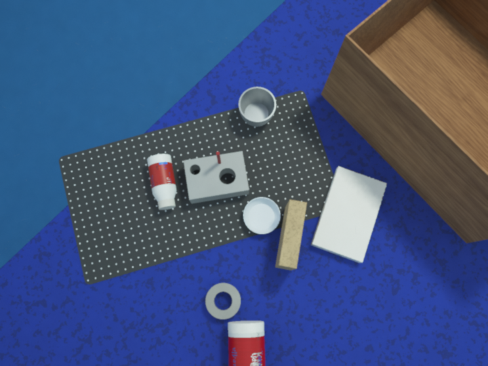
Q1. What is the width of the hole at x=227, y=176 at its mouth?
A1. Approx. 3.0 centimeters

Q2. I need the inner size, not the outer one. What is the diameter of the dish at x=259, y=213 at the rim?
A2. Approx. 6.5 centimeters

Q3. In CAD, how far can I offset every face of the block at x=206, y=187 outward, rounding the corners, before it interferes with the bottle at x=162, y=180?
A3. Approx. 2.2 centimeters

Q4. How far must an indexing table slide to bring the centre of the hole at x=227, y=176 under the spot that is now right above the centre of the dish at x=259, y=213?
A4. Approx. 9.2 centimeters

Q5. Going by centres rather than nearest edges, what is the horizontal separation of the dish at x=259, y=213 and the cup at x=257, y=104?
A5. Approx. 20.1 centimeters

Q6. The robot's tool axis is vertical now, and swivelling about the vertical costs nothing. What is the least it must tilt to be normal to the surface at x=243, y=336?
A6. Approx. 9°

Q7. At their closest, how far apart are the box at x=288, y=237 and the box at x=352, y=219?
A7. Approx. 2.8 centimeters

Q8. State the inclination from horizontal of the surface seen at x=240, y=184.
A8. Approx. 0°

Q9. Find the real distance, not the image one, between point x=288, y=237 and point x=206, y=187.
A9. Approx. 17.5 centimeters

